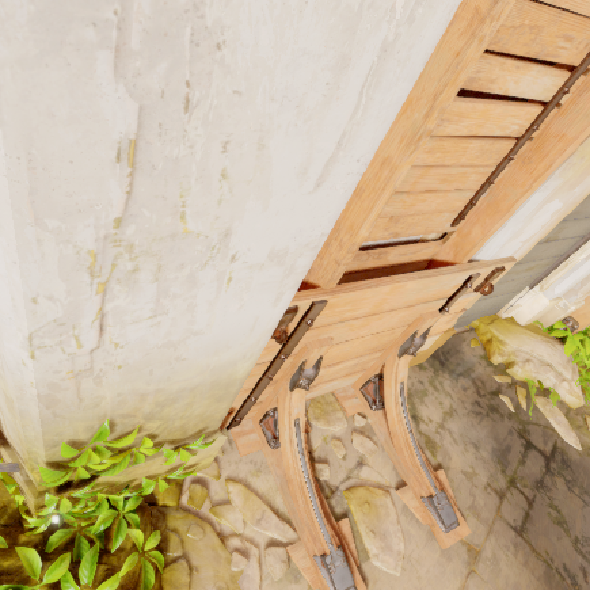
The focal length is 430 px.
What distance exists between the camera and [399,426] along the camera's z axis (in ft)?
12.2

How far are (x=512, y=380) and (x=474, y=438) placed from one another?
1051 mm

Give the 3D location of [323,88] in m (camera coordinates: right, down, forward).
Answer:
(0.06, -0.48, 0.99)

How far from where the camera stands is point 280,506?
3177 millimetres

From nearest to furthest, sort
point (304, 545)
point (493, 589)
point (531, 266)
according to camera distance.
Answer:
point (304, 545)
point (493, 589)
point (531, 266)

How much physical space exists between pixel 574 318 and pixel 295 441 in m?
4.08

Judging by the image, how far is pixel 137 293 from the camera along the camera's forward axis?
1274mm

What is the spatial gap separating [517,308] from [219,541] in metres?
4.08

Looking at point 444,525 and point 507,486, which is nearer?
point 444,525

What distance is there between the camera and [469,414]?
4391mm

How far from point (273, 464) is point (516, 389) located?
2926 millimetres

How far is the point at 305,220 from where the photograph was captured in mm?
1374

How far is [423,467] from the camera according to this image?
362 cm

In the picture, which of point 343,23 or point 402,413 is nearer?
point 343,23

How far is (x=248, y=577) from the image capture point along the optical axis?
2.82m

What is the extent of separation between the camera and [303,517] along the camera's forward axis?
10.1 ft

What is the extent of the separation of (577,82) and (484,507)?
321cm

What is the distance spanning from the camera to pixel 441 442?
406cm

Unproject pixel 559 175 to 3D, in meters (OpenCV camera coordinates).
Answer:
(1.54, -0.71, 2.66)

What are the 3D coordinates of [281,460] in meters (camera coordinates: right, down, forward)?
(-0.12, 1.23, 3.32)

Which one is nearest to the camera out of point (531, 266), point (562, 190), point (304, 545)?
point (562, 190)

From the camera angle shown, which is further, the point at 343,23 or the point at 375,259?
the point at 375,259

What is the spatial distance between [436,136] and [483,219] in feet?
3.08
